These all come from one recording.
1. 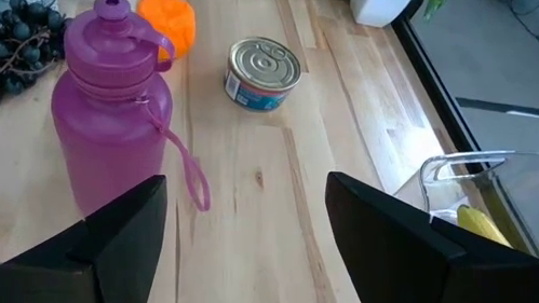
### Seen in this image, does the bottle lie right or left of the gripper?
Left.

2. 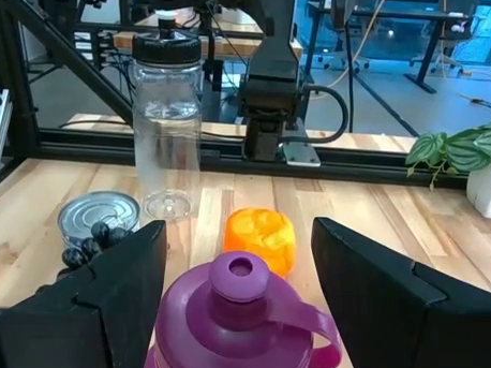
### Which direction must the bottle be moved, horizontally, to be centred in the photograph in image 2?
Right.

